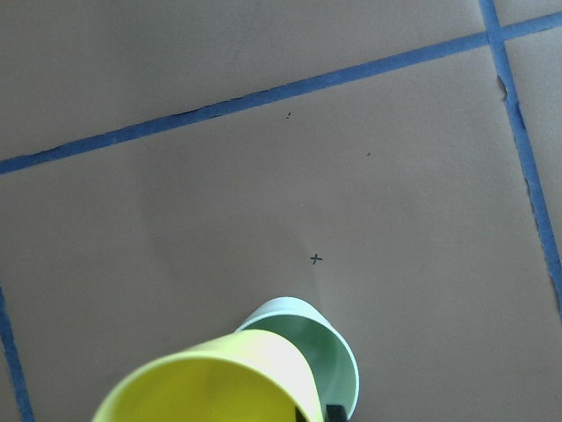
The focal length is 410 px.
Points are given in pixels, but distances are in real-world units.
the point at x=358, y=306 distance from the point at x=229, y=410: 13.9 cm
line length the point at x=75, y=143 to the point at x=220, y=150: 10.8 cm
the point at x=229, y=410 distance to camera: 18.3 cm
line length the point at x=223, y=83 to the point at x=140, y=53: 6.5 cm
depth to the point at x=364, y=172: 29.5 cm
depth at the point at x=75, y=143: 29.8 cm
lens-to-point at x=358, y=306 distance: 29.6 cm
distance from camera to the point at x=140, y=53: 29.7 cm
